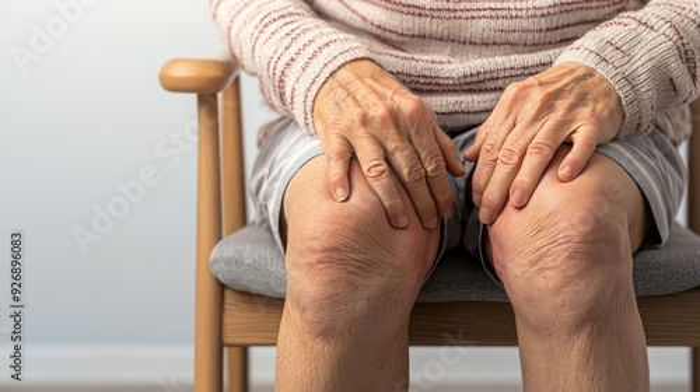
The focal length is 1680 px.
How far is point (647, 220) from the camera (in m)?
1.606
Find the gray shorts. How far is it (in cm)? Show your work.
Pixel: (465, 220)
Opposite edges: (251, 178), (683, 182)
Size in the image = √((683 − 251)² + (182 − 178)²) = 432 px
Physical size ≈ 41.9 cm
Distance = focal length × physical size ÷ size in the image = 1680 × 41.9 ÷ 432 = 162.9 cm
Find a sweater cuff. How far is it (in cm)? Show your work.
Pixel: (618, 76)
Opposite edges: (590, 34), (650, 129)
Size in the image = √((650 − 590)² + (129 − 34)²) = 112 px
Physical size ≈ 10.5 cm
Distance = focal length × physical size ÷ size in the image = 1680 × 10.5 ÷ 112 = 157.5 cm
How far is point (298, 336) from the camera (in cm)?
146.2
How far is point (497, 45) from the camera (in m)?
1.688
